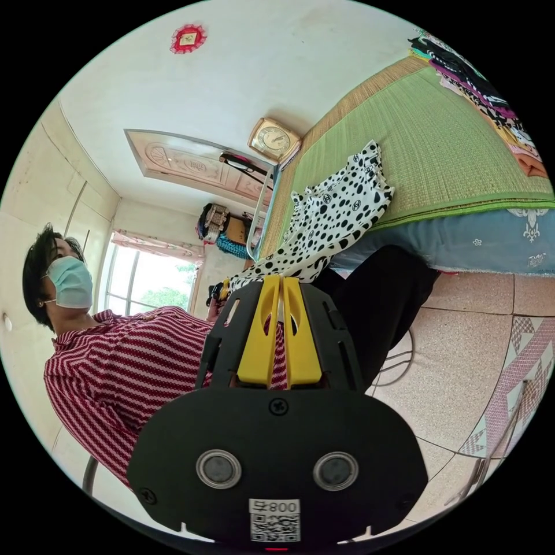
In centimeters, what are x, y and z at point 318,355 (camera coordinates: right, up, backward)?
(1.7, -3.3, -6.8)

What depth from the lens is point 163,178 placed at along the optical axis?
1.801 metres

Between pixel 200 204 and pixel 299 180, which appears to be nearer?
pixel 299 180

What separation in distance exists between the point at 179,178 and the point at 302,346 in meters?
2.874

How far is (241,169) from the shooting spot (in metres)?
1.479

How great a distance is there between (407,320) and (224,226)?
2.795 metres

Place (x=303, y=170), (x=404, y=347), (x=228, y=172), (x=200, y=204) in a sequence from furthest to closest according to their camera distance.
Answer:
(x=200, y=204)
(x=228, y=172)
(x=303, y=170)
(x=404, y=347)

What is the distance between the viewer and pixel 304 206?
73.4 centimetres

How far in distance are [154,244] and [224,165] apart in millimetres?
2207

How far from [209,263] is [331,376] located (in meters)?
3.504

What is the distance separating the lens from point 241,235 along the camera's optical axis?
278.2 cm

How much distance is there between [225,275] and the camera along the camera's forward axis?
333.2 cm

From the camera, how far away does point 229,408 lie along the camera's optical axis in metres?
0.043

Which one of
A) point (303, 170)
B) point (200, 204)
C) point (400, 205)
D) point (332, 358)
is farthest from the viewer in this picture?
point (200, 204)

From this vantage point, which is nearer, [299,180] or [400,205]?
[400,205]

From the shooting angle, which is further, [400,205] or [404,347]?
[404,347]

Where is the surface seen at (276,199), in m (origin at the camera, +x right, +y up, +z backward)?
(-0.041, 0.689, -1.261)

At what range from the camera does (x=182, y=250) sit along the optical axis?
2.869m

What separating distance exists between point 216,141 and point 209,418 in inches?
75.69

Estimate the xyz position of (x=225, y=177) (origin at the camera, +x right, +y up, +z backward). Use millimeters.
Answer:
(-732, 1390, -1840)

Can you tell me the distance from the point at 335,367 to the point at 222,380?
47mm

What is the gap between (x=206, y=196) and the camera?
226.3 cm

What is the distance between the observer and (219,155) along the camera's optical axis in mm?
1388
